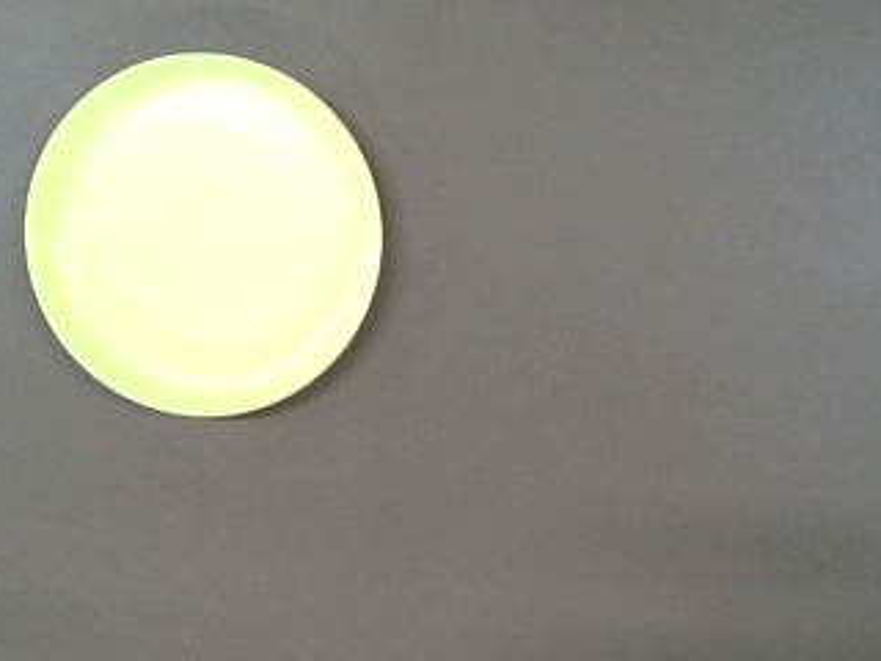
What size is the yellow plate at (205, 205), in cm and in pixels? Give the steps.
True span ≈ 18.6 cm
Edge pixels: (203, 53), (203, 414)
Apparent span = 414 - 53 = 361 px
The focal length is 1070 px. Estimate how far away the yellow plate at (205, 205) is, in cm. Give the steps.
Depth = focal length × true span / apparent span = 1070 × 18.6 / 361 = 55.1 cm
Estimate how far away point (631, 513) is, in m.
0.57
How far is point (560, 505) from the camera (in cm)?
56.8
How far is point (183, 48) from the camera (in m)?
0.56
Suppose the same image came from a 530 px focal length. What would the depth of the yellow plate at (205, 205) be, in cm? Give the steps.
Depth = focal length × true span / apparent span = 530 × 18.6 / 361 = 27.3 cm
